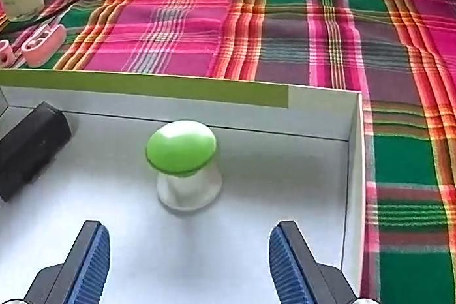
Input: Can you tell me which is farther away, the green lid at x=179, y=148 or the pink clip at x=42, y=45?
Output: the pink clip
Input: Looking at the green lid at x=179, y=148, how wide is it?
Output: 3.3cm
